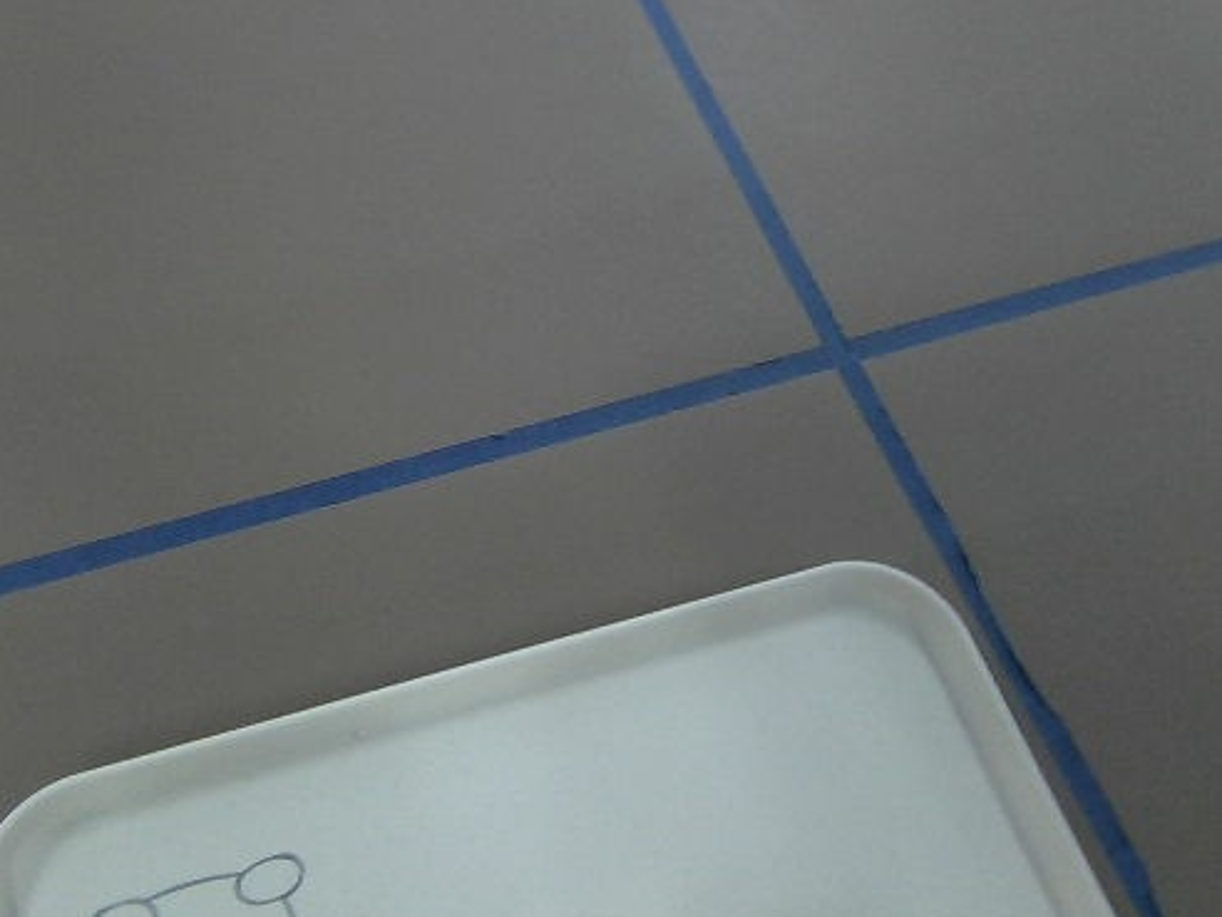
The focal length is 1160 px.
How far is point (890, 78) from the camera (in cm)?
50.1
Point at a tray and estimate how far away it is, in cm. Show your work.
Position in the image: (771, 784)
Edge pixels: (75, 776), (1039, 776)
Size in pixels = 1039 - 75 = 964 px
True size ≈ 28.7 cm
Distance from the camera = focal length · true size / size in pixels = 1160 · 28.7 / 964 = 34.5 cm
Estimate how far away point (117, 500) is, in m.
0.38
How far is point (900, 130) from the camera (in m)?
0.49
